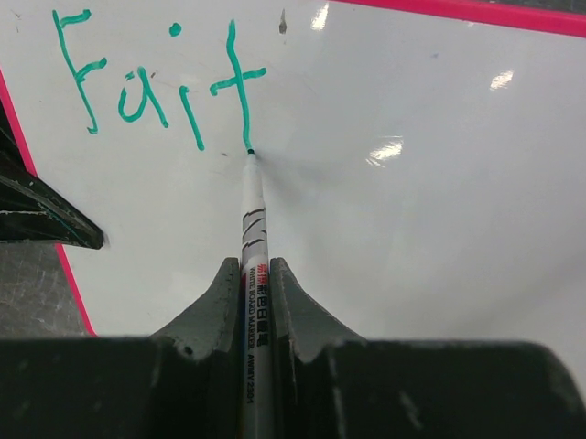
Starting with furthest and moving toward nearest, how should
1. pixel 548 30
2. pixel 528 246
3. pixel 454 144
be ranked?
pixel 528 246, pixel 454 144, pixel 548 30

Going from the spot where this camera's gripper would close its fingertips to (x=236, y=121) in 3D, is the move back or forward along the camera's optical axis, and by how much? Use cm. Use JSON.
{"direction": "forward", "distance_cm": 1.9}

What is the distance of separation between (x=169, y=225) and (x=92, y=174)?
5.0 centimetres

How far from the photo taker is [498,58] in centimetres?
13.3

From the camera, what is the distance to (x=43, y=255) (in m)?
0.367

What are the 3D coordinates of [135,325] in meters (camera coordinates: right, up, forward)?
(-0.126, -0.084, 0.305)

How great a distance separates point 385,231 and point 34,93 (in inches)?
7.17

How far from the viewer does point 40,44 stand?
0.535 ft

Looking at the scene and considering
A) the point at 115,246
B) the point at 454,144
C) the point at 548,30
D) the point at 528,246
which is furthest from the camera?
the point at 115,246

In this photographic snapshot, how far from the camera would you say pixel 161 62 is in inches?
6.20

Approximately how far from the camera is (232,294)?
0.105m

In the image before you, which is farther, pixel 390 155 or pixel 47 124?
pixel 47 124

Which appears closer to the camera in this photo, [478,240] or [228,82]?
[228,82]

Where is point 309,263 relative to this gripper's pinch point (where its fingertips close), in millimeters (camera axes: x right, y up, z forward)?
(22, -7, 70)

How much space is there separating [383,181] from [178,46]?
0.101 m

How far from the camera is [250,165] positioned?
17.4cm

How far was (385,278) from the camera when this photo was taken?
8.45 inches

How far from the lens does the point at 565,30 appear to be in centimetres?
12.3

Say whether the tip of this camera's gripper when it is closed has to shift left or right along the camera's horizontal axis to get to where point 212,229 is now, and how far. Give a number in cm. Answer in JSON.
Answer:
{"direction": "left", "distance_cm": 3.1}

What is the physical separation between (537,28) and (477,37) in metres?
0.016

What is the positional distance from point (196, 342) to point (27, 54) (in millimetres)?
169

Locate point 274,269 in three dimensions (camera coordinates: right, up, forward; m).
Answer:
(-0.006, -0.016, 0.128)

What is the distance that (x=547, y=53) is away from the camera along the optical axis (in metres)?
0.129

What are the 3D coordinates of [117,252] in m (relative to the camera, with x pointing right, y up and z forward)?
(-0.114, -0.022, 0.247)

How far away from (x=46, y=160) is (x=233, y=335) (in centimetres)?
18.3

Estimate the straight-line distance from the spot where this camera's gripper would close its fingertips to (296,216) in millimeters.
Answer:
55

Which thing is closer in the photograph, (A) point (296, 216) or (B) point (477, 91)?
(B) point (477, 91)
